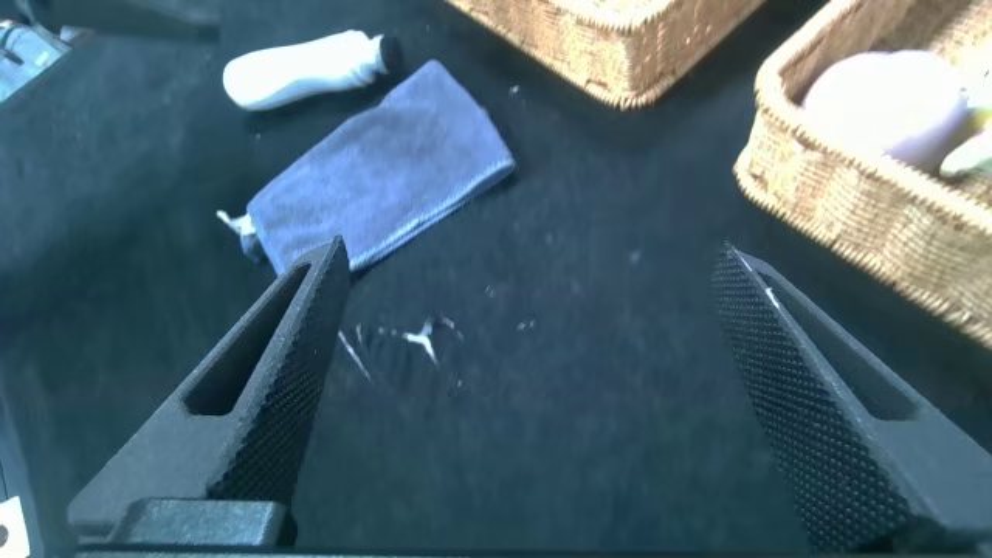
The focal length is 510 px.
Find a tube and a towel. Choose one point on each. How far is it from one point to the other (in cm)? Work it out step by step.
Tube: at (303, 70), depth ≈ 39.4 cm
Towel: at (388, 177), depth ≈ 33.4 cm
Offset in the image plane ≈ 12.6 cm
Depth offset = 39.4 − 33.4 = 6.0 cm
Total distance = √(offset in the image plane² + depth offset²) = √(12.6² + 6.0²) = 14.0 cm
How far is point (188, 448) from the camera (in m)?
0.072
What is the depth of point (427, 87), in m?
0.343
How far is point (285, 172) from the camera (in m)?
0.359
